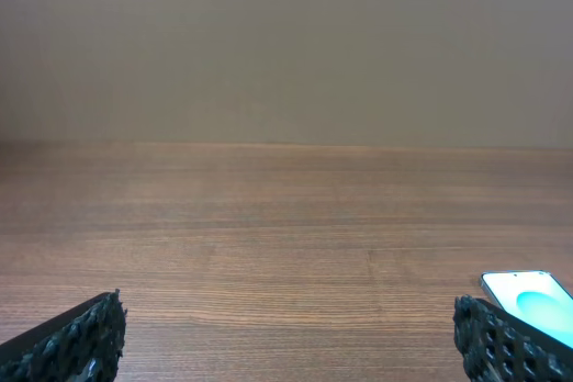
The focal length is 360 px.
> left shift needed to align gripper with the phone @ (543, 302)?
No
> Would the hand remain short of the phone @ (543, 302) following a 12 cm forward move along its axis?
Yes
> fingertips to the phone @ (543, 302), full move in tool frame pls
Right by 21.9 cm; down by 15.7 cm; forward by 16.6 cm
